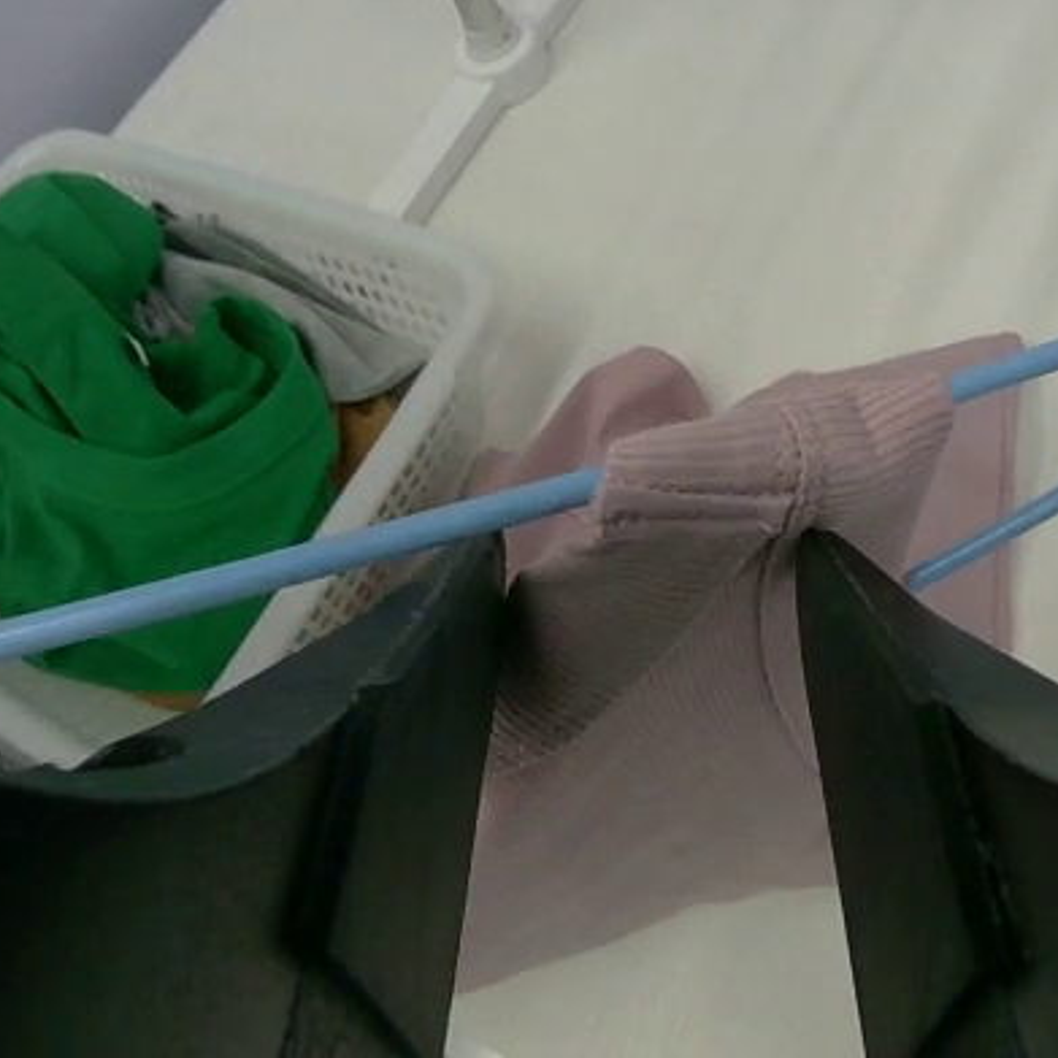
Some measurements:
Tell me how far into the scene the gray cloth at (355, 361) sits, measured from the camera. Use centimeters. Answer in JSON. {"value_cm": 49.7}
